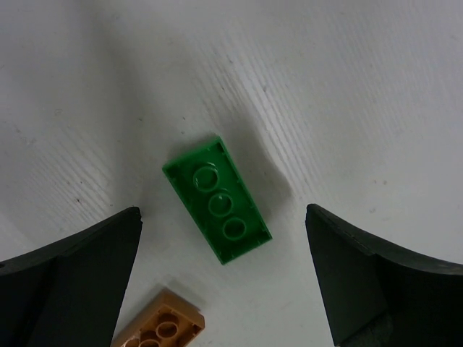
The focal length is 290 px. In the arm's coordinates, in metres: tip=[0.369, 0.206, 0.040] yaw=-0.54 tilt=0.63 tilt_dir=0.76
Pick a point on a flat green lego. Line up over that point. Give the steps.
Flat green lego: pixel (217, 199)
Where the gripper would land: (222, 211)
Gap right in the picture ≈ -0.003 m
Gap up in the picture ≈ 0.007 m
Picture right, in the arm's axes = (cos(yaw), sin(yaw)) = (cos(-0.54), sin(-0.54)) = (0.858, -0.514)
Picture up, in the arm's axes = (-sin(yaw), cos(yaw)) = (0.514, 0.858)
Move = gap right * picture right + gap up * picture up = -0.003 * (0.858, -0.514) + 0.007 * (0.514, 0.858) = (0.001, 0.008) m
New position = tip + move = (0.369, 0.206) + (0.001, 0.008) = (0.370, 0.214) m
Distance to move = sqrt(0.001^2 + 0.008^2) = 0.008 m
Already lined up (within 0.02 m)? 0.008 < 0.02, so yes
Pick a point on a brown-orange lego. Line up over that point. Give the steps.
Brown-orange lego: pixel (159, 329)
Where the gripper would land: (222, 211)
Gap right in the picture ≈ -0.040 m
Gap up in the picture ≈ -0.074 m
Picture right, in the arm's axes = (cos(yaw), sin(yaw)) = (cos(-0.54), sin(-0.54)) = (0.858, -0.514)
Picture up, in the arm's axes = (-sin(yaw), cos(yaw)) = (0.514, 0.858)
Move = gap right * picture right + gap up * picture up = -0.040 * (0.858, -0.514) + (-0.074) * (0.514, 0.858) = (-0.072, -0.043) m
New position = tip + move = (0.369, 0.206) + (-0.072, -0.043) = (0.297, 0.163) m
Distance to move = sqrt((-0.072)^2 + (-0.043)^2) = 0.084 m
Already lined up (within 0.02 m)? 0.084 >= 0.02, so no
